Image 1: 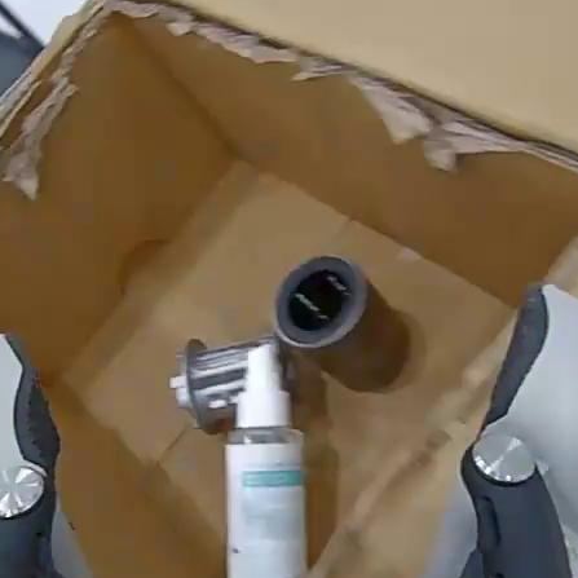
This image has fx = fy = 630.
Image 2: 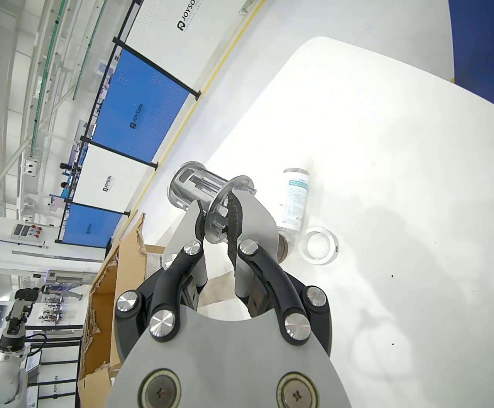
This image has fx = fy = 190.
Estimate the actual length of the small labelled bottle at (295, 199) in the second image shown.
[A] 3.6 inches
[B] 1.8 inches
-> A
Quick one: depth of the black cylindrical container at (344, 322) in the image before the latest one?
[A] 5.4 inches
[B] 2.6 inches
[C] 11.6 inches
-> C
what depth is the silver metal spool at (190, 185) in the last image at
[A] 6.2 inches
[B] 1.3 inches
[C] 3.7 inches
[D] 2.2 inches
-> A
